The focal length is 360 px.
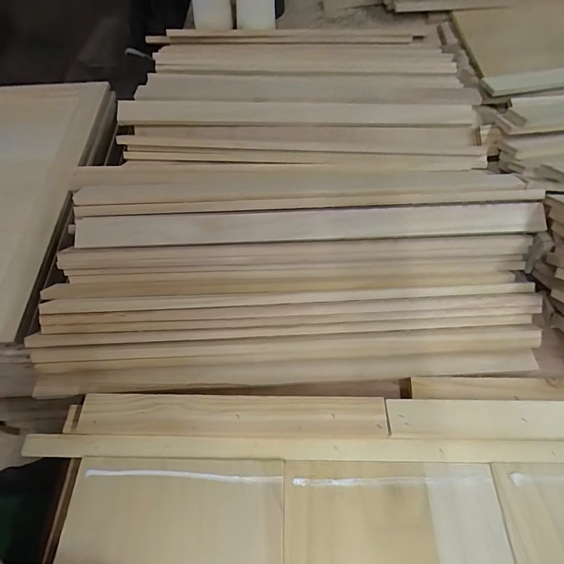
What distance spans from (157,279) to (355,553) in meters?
0.261

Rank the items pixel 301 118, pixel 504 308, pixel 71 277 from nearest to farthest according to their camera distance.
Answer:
pixel 504 308
pixel 71 277
pixel 301 118

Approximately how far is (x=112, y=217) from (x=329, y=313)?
216 millimetres

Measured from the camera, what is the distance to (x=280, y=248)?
32.2 centimetres

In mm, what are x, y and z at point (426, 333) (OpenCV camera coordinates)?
(120, 42, 302)

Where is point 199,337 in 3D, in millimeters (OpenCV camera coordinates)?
(-68, 46, 299)

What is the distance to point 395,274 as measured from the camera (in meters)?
0.322

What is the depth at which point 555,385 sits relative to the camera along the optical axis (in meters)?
0.295

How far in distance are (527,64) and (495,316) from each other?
0.484m

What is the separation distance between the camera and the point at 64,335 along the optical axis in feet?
0.981

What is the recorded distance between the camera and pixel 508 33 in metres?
0.575

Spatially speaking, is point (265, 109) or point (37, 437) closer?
point (37, 437)

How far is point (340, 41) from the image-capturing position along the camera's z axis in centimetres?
56.3

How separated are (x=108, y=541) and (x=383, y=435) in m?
0.203

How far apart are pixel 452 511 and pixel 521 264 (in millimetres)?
214

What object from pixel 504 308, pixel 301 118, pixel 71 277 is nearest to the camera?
pixel 504 308

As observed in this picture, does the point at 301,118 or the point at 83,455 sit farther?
the point at 301,118

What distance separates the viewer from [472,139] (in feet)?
1.396

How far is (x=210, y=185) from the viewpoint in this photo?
1.137ft

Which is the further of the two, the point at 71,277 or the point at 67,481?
the point at 71,277

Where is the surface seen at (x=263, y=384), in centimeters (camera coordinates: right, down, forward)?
(-1.5, 8.5, 29.9)

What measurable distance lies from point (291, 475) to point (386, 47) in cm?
61.0

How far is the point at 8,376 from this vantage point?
46.4 cm
